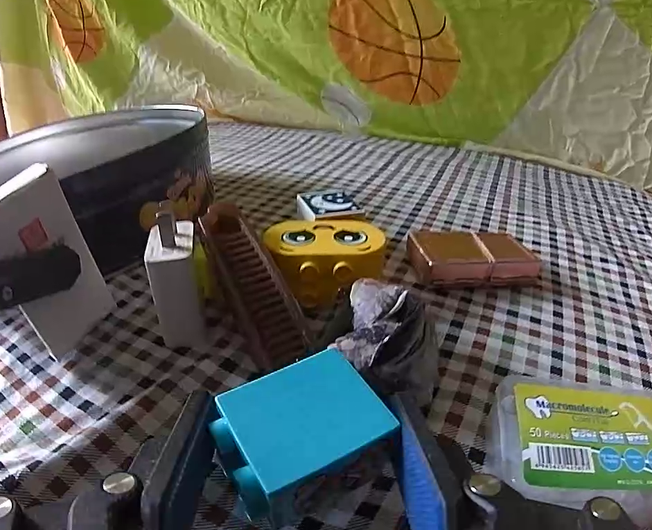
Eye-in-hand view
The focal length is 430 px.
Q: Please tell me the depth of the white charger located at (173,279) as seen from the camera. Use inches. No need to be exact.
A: Measured from the camera, the white charger located at (173,279) is 7 inches away.
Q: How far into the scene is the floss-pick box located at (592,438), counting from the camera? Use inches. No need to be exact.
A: Relative to the camera, the floss-pick box located at (592,438) sits at a depth of 4 inches.
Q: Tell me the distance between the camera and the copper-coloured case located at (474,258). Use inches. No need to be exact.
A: The distance from the camera to the copper-coloured case located at (474,258) is 9 inches.
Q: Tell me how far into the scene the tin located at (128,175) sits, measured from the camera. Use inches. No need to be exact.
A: From where the picture was taken, the tin located at (128,175) is about 9 inches away.
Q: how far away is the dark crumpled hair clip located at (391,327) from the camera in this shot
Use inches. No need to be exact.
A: The z-distance from the camera to the dark crumpled hair clip located at (391,327) is 6 inches.
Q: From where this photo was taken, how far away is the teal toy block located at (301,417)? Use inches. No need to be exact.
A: The distance from the camera to the teal toy block located at (301,417) comes out to 4 inches.
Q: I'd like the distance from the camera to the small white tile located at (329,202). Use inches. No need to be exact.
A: Along the camera's viewing axis, the small white tile located at (329,202) is 10 inches out.
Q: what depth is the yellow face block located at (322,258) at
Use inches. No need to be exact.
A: Seen from the camera, the yellow face block located at (322,258) lies at a depth of 8 inches.
